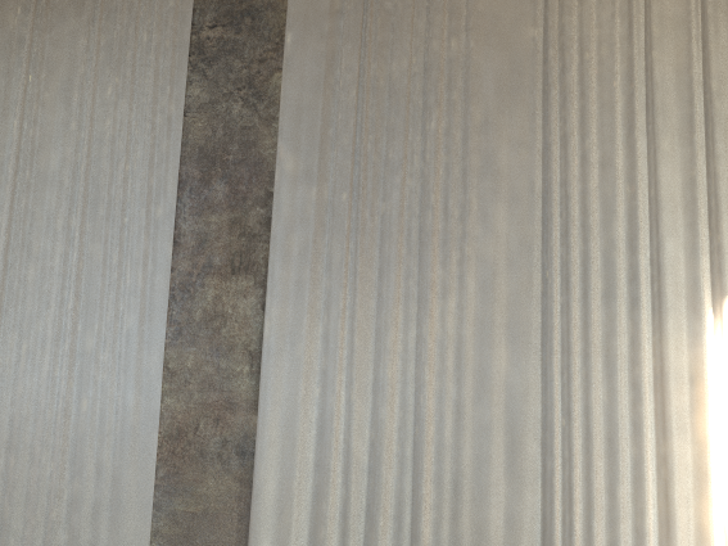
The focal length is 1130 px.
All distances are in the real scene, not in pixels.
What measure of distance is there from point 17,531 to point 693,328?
6.36m

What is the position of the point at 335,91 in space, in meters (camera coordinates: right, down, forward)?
(-0.29, -1.77, 11.22)

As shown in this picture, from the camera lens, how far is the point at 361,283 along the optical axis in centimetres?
1054

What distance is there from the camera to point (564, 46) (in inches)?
449

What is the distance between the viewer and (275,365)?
404 inches

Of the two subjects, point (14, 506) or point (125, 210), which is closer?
point (14, 506)

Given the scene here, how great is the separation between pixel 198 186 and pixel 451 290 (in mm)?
2648

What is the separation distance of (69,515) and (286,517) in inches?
76.3

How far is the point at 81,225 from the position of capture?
10.6 m

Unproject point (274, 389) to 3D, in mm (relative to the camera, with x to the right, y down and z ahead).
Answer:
(-817, 1063, 10178)

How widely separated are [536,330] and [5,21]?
606cm

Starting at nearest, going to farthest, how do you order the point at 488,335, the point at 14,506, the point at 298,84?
the point at 14,506, the point at 488,335, the point at 298,84

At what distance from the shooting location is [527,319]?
414 inches

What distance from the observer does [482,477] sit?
32.9 feet

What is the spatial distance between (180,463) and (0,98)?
406 cm

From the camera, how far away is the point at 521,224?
35.4 feet

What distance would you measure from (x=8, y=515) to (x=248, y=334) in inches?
107

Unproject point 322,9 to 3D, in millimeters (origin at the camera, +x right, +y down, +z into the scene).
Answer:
(-422, -2616, 11439)

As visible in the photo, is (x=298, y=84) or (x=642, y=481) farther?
(x=298, y=84)

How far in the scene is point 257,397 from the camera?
10.3 m

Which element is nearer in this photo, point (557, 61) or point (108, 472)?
point (108, 472)

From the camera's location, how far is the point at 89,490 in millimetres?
9813

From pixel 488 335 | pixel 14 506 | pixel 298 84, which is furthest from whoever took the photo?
pixel 298 84
